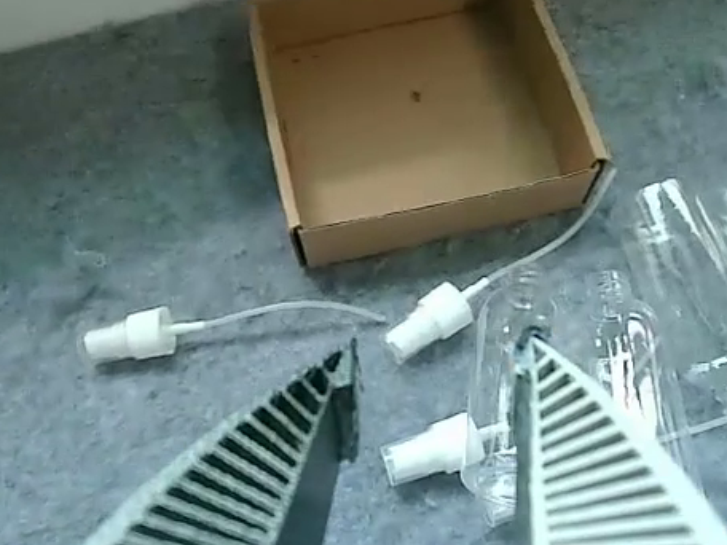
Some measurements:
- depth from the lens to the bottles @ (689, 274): 35.1cm
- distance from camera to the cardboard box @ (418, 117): 40.8cm
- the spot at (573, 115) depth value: 35.7cm
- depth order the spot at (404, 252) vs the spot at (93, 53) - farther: the spot at (93, 53)
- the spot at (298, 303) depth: 36.6cm
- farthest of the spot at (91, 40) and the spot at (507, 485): the spot at (91, 40)
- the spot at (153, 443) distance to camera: 34.0cm
